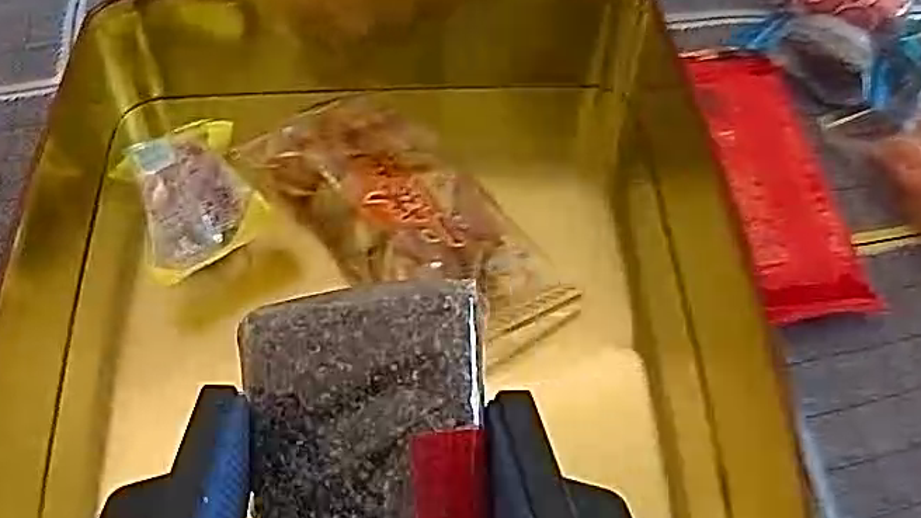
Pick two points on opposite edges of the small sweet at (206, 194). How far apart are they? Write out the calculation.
True size ≈ 3.0 cm
Endpoints: (145, 215), (246, 182)
Apparent size = √((246 − 145)² + (215 − 182)²) = 106 px
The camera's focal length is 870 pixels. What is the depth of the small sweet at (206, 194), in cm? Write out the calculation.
Depth = focal length × true size / apparent size = 870 × 3.0 / 106 = 24.6 cm
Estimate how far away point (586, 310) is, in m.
0.239
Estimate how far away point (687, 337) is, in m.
0.227
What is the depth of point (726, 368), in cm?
19.9
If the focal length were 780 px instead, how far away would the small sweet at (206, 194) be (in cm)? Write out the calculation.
Depth = focal length × true size / apparent size = 780 × 3.0 / 106 = 22.1 cm
